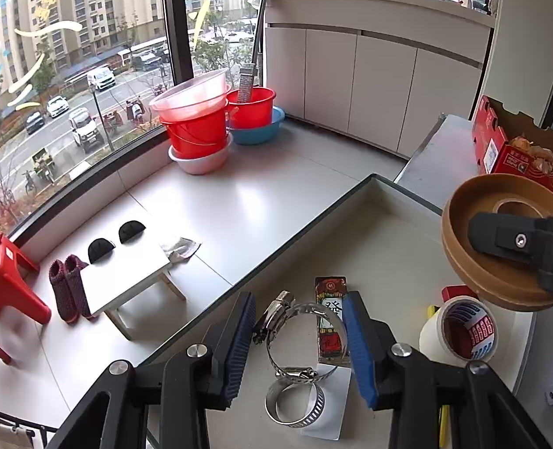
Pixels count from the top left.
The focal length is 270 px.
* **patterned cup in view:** no
